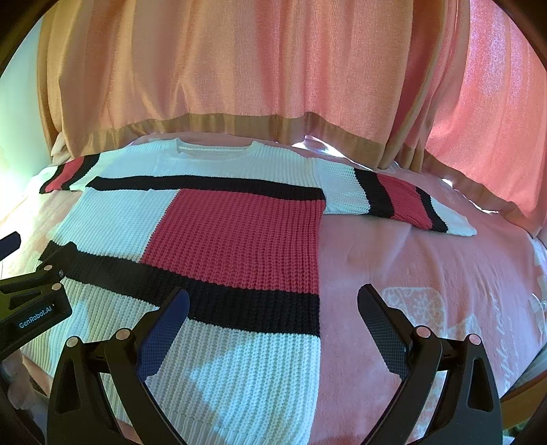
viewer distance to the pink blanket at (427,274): 26.1cm
